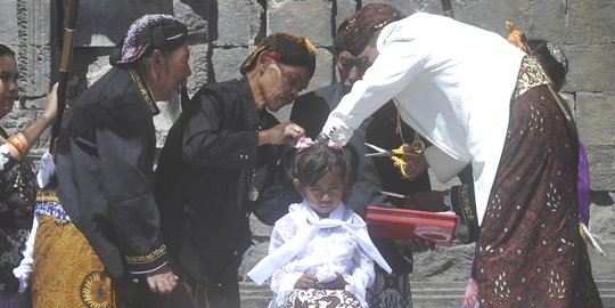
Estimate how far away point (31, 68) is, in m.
13.922
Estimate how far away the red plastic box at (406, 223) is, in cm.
878.1
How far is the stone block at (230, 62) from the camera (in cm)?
1397.7
